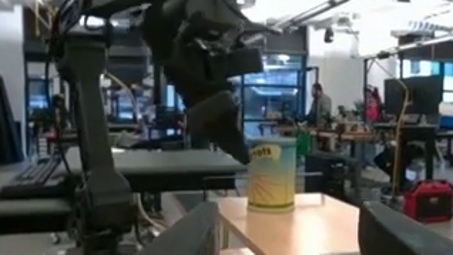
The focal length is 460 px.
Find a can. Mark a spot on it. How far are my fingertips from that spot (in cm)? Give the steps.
Where the fingertips would meet: at (296, 219), depth ≈ 10.9 cm
Can: at (272, 153), depth ≈ 62.7 cm
Forward = object depth - fingertip depth = 62.7 - 10.9 = 51.8 cm
Right of the fingertips ≈ 1.8 cm
Down from the fingertips ≈ -0.2 cm
Distance = sqrt(forward^2 + right^2 + down^2) = sqrt(51.8^2 + 1.8^2 + (-0.2)^2) = 51.8 cm
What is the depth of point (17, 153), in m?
4.847
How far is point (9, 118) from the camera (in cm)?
480.7
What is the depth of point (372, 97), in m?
4.924
